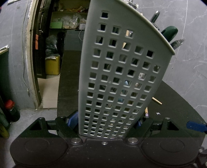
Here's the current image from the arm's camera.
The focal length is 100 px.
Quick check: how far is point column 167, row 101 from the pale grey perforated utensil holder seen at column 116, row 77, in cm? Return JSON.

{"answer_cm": 29}

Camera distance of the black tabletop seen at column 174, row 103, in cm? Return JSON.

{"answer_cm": 28}

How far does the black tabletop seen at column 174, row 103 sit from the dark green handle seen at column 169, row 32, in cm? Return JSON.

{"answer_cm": 31}

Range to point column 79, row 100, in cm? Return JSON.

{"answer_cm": 9}

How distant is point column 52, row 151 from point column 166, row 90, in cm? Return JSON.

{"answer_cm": 43}

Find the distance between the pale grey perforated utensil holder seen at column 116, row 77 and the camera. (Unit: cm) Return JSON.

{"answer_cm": 8}

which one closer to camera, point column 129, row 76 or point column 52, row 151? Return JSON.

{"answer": "point column 52, row 151"}

